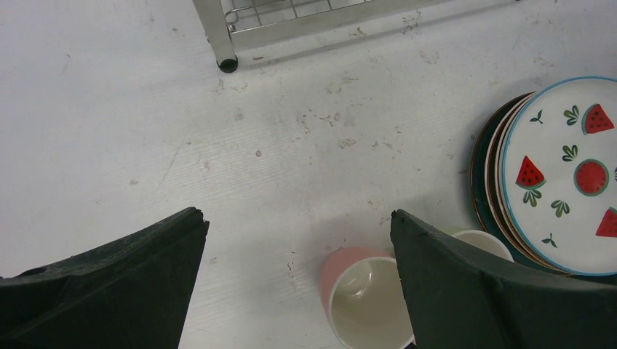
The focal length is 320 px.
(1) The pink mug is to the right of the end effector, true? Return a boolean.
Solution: True
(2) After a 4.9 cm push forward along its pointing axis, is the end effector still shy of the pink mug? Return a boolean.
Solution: False
